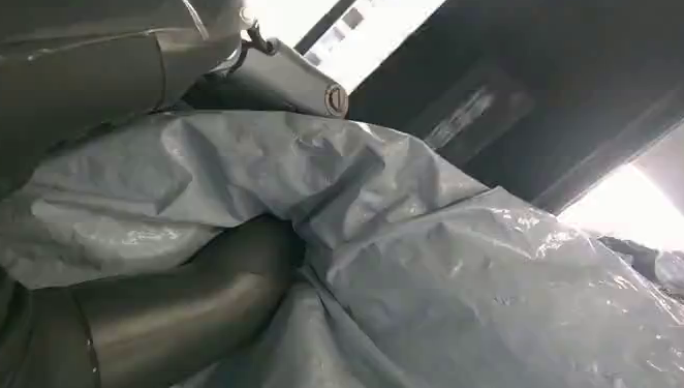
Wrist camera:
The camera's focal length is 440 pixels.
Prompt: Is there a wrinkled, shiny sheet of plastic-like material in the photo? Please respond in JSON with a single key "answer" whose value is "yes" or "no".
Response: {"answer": "yes"}

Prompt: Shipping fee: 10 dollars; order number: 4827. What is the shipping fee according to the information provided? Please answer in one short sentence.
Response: The shipping fee is 10 dollars.

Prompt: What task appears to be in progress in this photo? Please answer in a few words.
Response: Handling a plastic bag or package

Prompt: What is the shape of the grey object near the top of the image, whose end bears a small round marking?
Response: The object is roughly cylindrical.

Prompt: Depth to the surface at (376, 95), please. A rough figure will do.
Response: 347 mm

Prompt: Less than 600 mm between the lens and the spot located at (542, 96)?
Response: Yes

